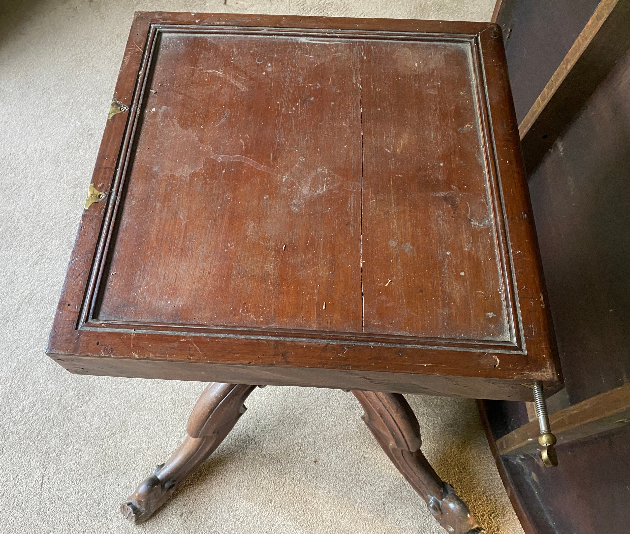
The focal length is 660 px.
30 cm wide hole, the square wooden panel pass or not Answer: no
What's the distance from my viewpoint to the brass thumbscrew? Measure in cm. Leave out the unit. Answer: 55.1
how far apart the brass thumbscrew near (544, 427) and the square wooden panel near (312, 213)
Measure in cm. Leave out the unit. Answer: 27.7
